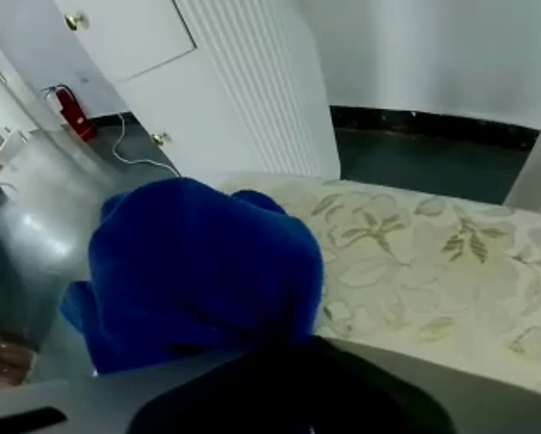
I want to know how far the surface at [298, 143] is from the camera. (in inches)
Approximately 19.2 inches.
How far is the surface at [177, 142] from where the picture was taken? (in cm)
Approximately 43.9 centimeters.
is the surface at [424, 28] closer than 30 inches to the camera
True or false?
True.
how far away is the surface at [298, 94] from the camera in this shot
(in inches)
Approximately 16.7 inches.
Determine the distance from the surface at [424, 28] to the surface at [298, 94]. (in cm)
Approximately 40.9 centimeters.
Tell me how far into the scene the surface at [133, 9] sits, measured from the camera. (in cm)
Approximately 24.6 centimeters.
